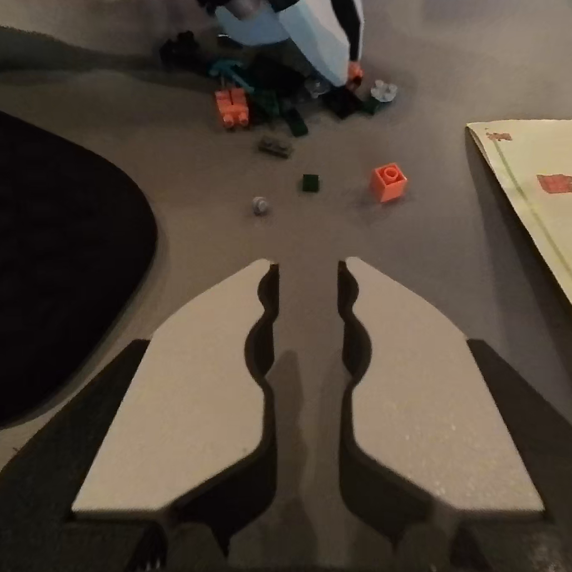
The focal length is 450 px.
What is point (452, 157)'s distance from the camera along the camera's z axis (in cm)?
23.4

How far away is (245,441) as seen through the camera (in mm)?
73

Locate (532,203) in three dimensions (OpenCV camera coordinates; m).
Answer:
(0.117, -0.038, 0.206)

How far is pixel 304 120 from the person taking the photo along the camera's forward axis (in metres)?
0.24

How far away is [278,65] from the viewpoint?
256mm

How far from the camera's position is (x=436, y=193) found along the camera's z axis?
0.22 m

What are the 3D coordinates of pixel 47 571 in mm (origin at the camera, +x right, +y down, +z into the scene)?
(-30, 36, 57)

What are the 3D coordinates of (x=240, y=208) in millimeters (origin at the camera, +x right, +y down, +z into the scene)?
(-21, -36, 216)

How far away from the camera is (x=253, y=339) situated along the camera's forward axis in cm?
9.6

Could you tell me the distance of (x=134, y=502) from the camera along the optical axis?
0.07 metres

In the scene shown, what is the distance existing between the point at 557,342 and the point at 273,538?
0.14 meters

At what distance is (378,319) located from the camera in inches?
3.93

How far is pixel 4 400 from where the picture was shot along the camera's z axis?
0.527 ft
